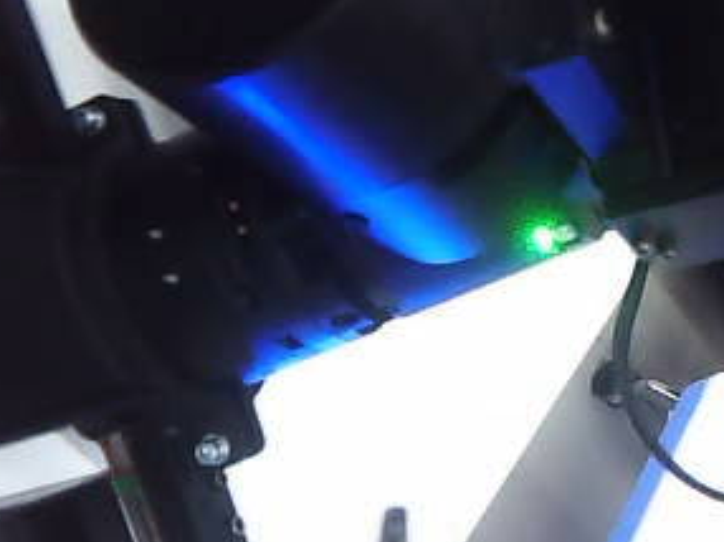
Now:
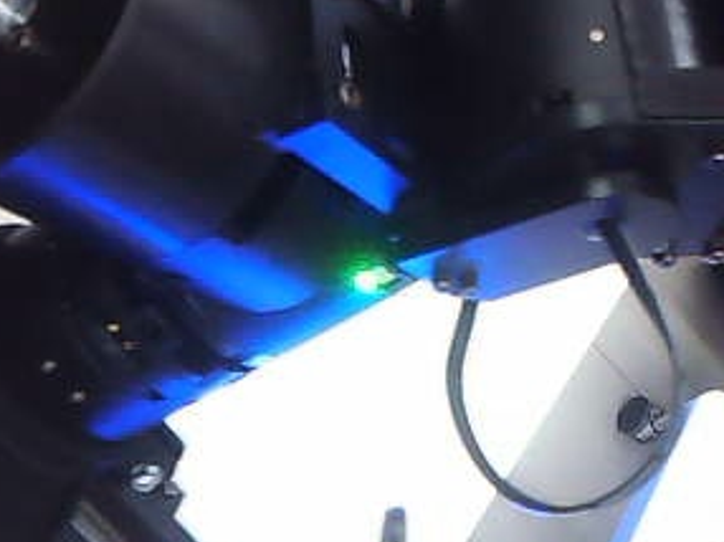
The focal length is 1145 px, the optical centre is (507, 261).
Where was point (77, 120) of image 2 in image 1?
moved
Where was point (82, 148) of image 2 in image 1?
moved
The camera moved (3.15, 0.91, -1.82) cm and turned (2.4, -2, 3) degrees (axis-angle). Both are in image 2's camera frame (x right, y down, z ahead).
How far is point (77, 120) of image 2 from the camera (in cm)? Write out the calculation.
Same point in image 1: it moved, so can't triangulate
Depth ~ 18.8 cm
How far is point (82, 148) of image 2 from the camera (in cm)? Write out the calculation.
Same point in image 1: it moved, so can't triangulate
Depth ~ 19.1 cm
